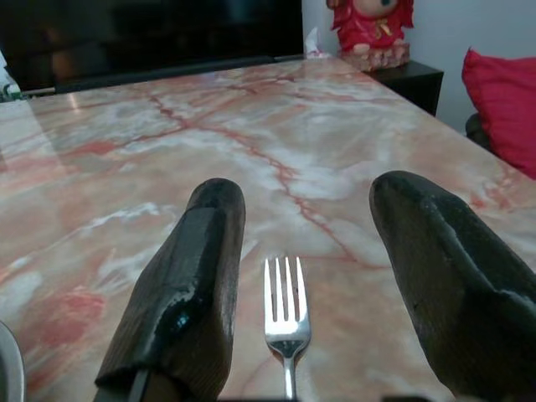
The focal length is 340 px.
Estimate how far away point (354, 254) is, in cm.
22.0
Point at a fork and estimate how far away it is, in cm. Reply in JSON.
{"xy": [286, 322], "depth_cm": 17.6}
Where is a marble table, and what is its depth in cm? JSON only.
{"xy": [167, 167], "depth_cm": 35.8}
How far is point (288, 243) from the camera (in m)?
0.236
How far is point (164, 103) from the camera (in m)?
0.575
